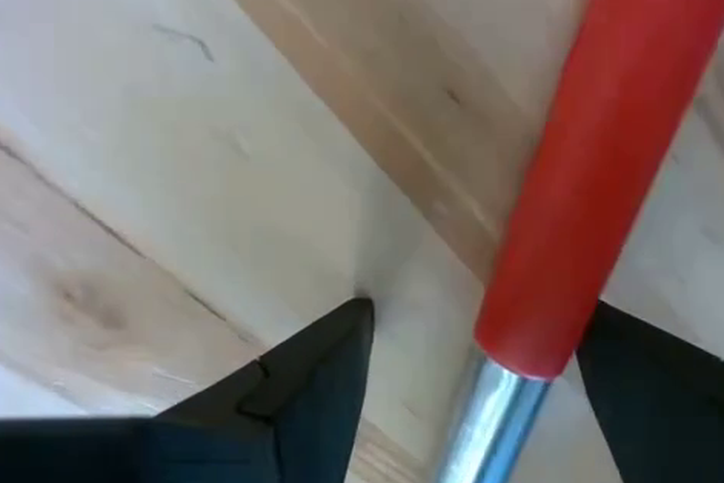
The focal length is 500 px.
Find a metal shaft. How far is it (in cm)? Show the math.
Position in the image: (488, 429)
Endpoints: (456, 427), (518, 453)
Size in the image = √((518 − 456)² + (453 − 427)²) = 67 px
Real size ≈ 1.5 cm
Distance from the camera = focal length × real size / size in the image = 500 × 1.5 / 67 = 11.2 cm
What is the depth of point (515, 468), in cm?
12.4
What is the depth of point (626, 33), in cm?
7.2
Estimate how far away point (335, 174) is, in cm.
8.3
